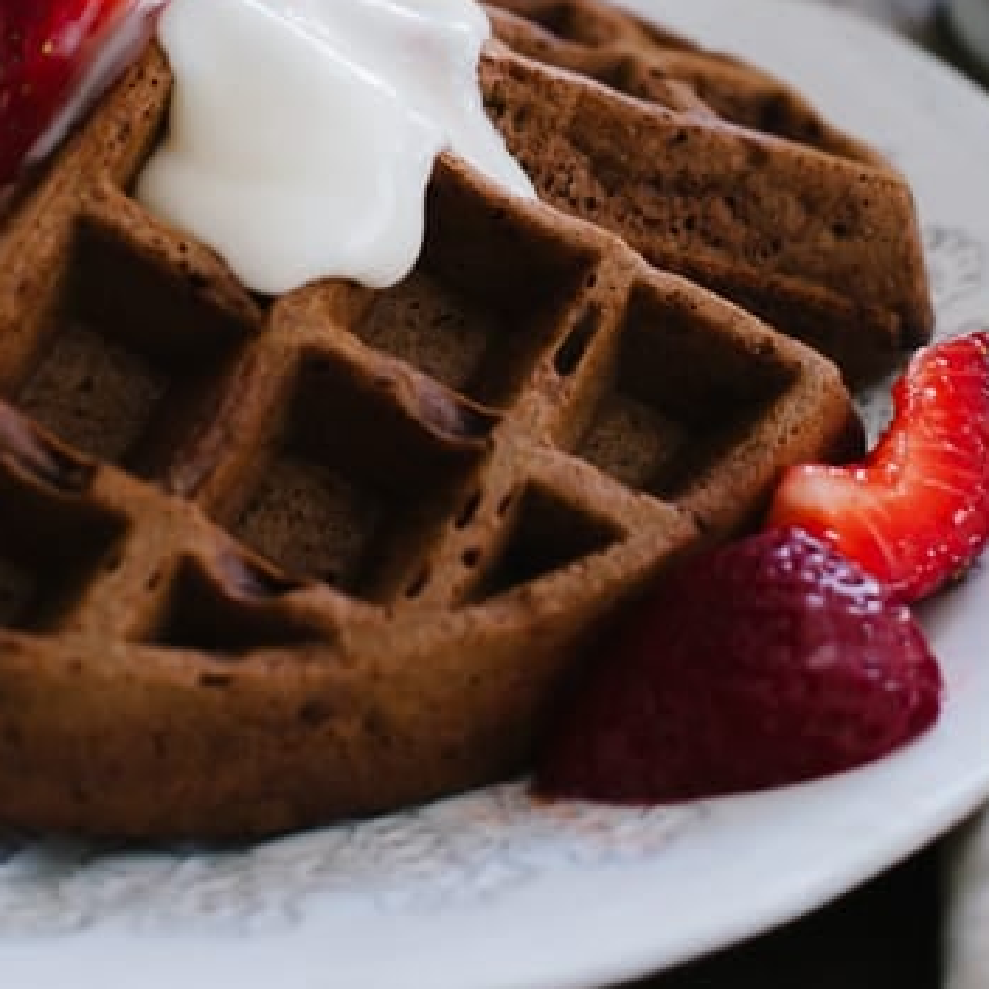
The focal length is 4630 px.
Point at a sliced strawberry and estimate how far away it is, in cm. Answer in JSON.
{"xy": [743, 678], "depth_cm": 42.9}
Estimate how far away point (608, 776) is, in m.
0.430
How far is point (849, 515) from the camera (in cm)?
45.0
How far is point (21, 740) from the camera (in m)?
0.423
